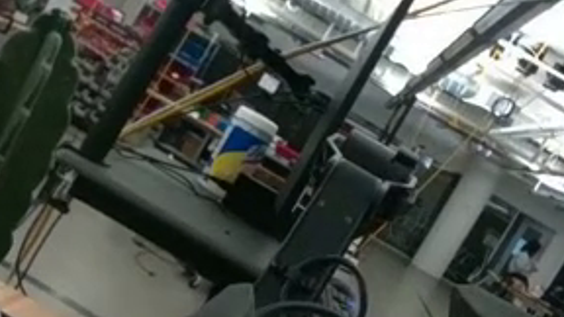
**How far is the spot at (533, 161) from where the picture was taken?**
roughly 453.3 cm

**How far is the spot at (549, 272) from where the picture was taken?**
roughly 449.2 cm

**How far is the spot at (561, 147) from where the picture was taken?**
roughly 444.8 cm

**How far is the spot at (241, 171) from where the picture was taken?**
roughly 132.3 cm

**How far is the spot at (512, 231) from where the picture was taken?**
roughly 457.4 cm

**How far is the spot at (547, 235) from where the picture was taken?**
roughly 451.7 cm

